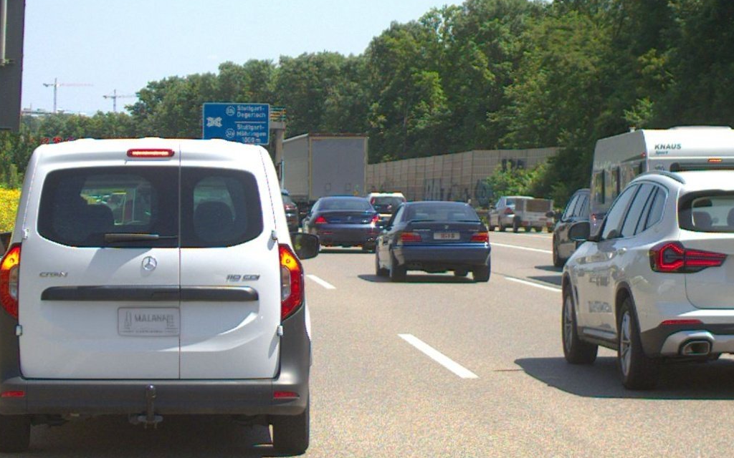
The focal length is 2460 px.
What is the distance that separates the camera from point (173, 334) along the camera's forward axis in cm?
1273

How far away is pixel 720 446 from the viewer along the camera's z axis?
1482cm

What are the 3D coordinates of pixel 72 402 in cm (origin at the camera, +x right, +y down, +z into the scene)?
(-154, 90, 1279)

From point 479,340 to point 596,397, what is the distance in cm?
664

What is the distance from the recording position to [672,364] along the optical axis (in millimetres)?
18082

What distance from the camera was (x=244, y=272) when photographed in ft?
42.5

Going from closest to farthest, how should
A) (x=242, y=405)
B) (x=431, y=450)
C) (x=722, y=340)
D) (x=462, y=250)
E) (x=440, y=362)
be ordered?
(x=242, y=405), (x=431, y=450), (x=722, y=340), (x=440, y=362), (x=462, y=250)

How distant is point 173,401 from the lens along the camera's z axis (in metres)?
12.8

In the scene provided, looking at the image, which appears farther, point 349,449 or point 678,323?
point 678,323

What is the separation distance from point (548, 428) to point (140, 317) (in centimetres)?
380

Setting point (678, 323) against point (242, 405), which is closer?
point (242, 405)

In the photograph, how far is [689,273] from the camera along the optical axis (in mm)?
17829

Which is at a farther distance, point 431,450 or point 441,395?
point 441,395

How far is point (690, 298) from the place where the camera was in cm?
1770

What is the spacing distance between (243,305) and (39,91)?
22.2 m

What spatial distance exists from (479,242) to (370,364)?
1915 centimetres

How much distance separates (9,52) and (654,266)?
58.7 ft

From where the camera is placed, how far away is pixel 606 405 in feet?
57.7

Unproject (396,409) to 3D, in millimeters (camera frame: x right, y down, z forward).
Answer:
(202, 1241, 16990)

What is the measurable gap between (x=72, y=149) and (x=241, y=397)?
1.61 meters

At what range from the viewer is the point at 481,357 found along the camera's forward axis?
22369mm

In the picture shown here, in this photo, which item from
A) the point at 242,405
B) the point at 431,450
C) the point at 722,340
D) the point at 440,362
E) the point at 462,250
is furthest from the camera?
the point at 462,250

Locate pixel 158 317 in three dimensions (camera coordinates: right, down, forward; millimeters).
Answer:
(-1100, 462, 12884)
